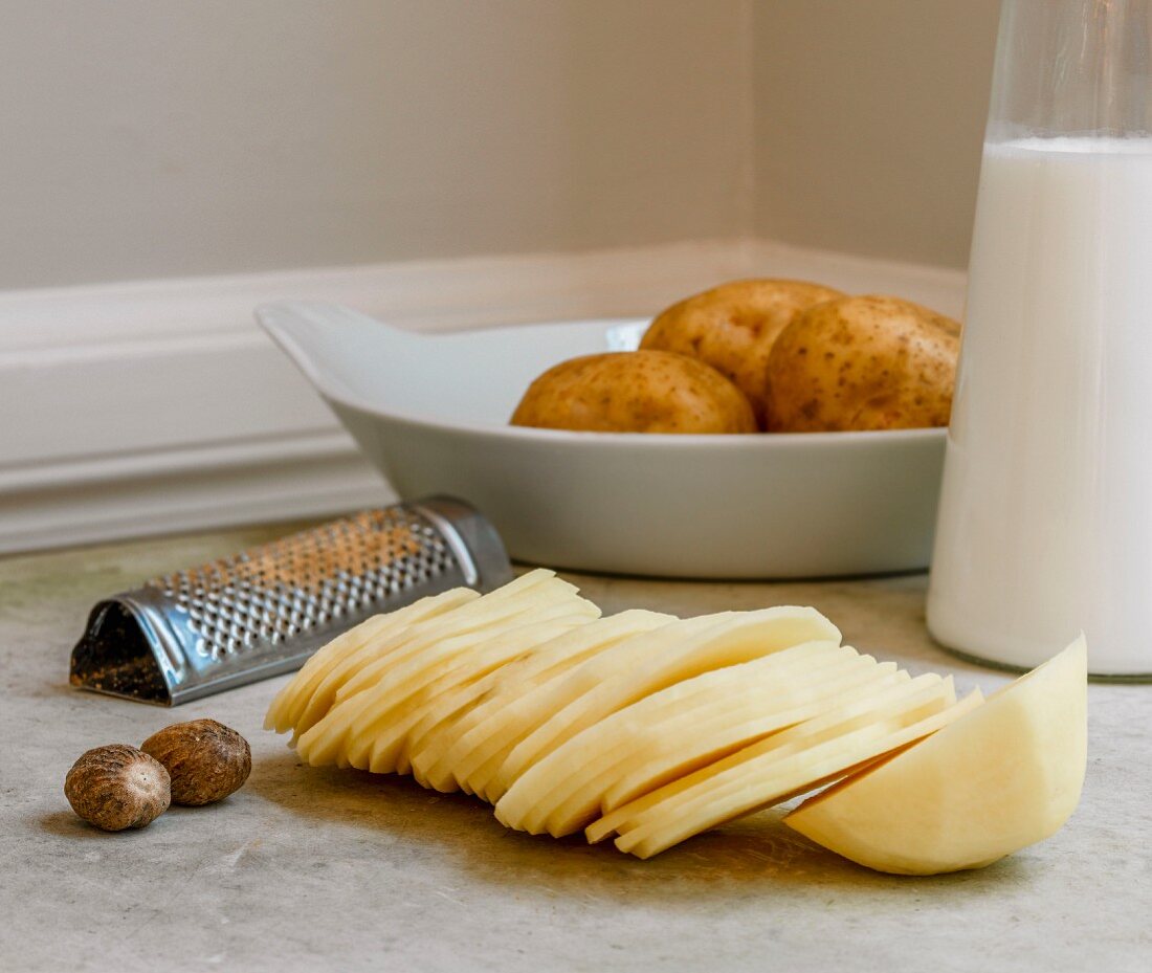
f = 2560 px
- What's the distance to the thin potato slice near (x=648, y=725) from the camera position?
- Depth: 551 mm.
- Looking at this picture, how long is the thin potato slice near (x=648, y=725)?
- Around 81 mm, longest side.
